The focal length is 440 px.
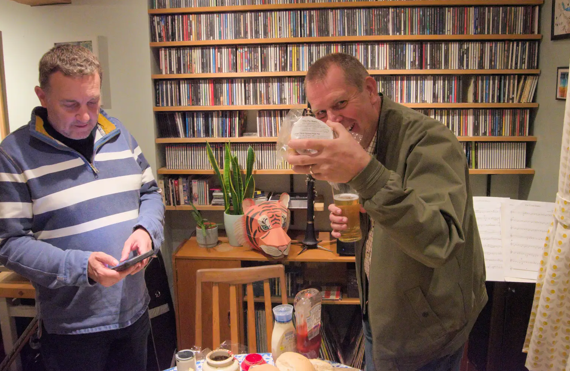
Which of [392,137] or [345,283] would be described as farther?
[345,283]

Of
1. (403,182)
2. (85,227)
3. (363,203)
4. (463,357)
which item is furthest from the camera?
(463,357)

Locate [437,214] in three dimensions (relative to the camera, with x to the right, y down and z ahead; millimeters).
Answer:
(345, 65, 1009)

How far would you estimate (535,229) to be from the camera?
240 centimetres

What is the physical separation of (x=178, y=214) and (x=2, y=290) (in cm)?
127

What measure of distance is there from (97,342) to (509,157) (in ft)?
9.11

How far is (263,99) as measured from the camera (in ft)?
10.2

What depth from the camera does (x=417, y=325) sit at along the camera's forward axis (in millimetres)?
1341

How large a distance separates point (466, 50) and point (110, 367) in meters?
2.76

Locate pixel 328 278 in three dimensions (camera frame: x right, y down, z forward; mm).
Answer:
(318, 672, 3219)

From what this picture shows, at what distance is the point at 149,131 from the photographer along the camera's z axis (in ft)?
10.2

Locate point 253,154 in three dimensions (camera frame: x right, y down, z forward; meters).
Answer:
(-0.21, -0.21, 3.00)

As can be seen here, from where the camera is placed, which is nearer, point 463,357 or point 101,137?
point 101,137

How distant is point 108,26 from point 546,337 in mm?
3033

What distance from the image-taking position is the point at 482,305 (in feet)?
4.94

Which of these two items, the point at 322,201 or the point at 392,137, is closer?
the point at 392,137

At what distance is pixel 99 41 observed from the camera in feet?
9.95

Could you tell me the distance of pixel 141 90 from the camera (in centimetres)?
307

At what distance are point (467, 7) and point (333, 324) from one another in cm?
236

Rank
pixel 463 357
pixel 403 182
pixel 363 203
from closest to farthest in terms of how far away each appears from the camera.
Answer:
1. pixel 363 203
2. pixel 403 182
3. pixel 463 357

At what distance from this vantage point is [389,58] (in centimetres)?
298

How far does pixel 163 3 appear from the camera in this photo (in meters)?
3.02

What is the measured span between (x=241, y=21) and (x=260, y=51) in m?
0.23
